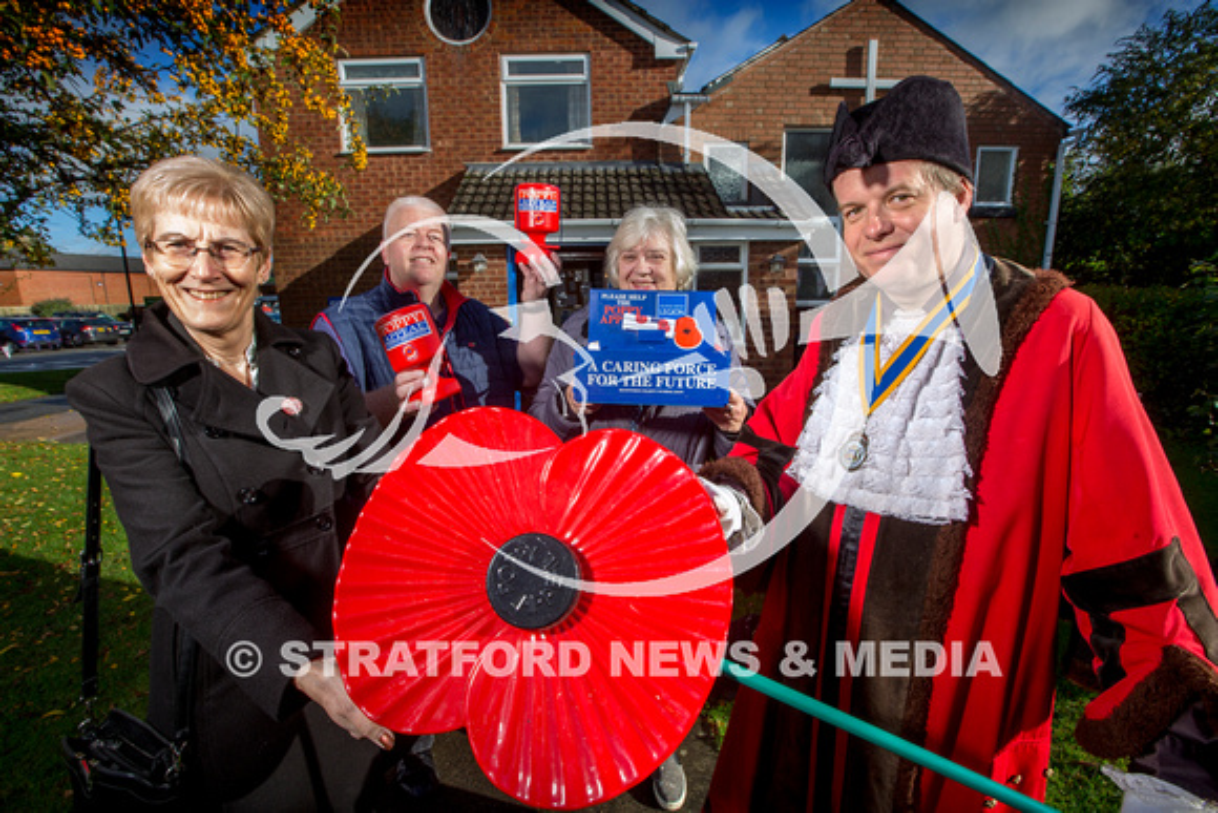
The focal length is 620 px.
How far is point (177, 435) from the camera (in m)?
0.828
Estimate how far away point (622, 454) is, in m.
0.619
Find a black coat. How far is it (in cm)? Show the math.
Location: (227, 524)
Edge pixels: (160, 305), (248, 788)
Size in pixels = sqrt((248 - 160)^2 + (788 - 305)^2) = 491 px
Actual size: about 67.3 cm
Distance from the camera = focal length * actual size / size in pixels = 620 * 67.3 / 491 = 85.0 cm
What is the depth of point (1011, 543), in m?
0.742
